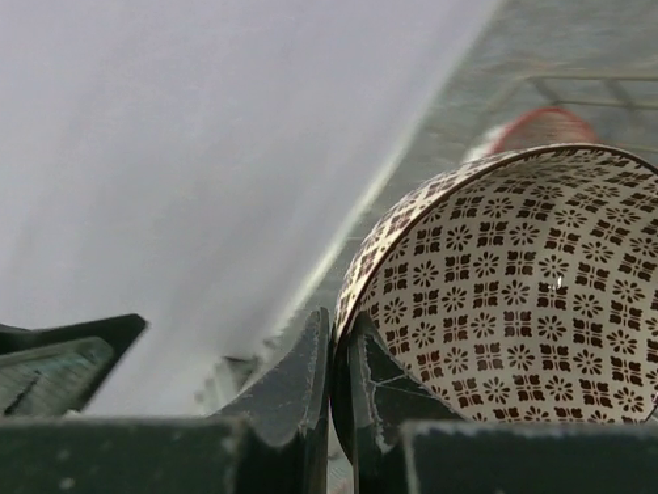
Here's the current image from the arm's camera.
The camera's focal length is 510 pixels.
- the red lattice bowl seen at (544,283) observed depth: 7.2 in
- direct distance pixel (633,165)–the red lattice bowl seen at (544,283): 2.2 in
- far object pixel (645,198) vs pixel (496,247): pixel (496,247)
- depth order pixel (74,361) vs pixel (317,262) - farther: pixel (317,262)
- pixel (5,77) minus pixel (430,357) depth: 11.6 in
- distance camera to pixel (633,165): 5.6 in
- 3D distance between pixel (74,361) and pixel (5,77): 13.4 in
